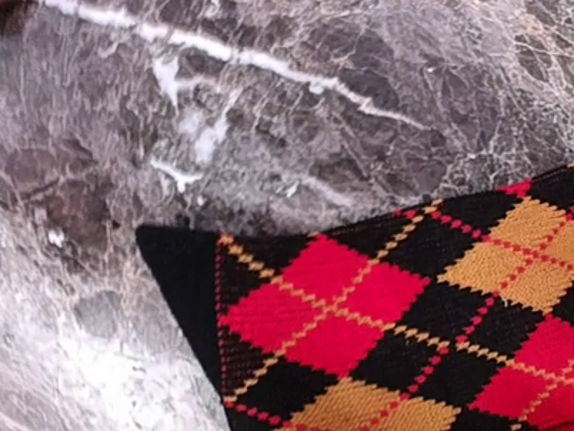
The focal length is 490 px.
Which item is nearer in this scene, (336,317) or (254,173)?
(336,317)

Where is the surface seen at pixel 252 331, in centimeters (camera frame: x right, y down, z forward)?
(-0.9, 3.1, 12.7)

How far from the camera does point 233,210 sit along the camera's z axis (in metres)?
0.152

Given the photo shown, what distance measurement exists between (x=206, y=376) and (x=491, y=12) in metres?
0.163

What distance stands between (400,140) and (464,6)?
0.204 feet

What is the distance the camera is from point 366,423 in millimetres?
123

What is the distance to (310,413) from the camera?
0.125 meters

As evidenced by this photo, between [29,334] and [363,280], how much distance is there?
0.367ft

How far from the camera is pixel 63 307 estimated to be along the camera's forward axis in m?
0.148

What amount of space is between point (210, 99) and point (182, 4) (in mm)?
42

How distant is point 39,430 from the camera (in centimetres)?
14.1

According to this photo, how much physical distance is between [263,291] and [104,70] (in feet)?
0.329

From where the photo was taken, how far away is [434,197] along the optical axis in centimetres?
15.0

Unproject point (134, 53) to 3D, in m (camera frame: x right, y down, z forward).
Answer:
(-0.054, -0.059, 0.164)

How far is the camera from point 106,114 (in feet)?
0.525

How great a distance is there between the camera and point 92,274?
0.492ft

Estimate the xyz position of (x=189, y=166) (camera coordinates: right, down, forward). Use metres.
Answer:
(-0.031, -0.016, 0.155)

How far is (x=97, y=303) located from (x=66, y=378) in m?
0.028

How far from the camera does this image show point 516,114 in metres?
0.154

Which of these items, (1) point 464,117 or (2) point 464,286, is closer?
(2) point 464,286

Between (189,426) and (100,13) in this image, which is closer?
(189,426)
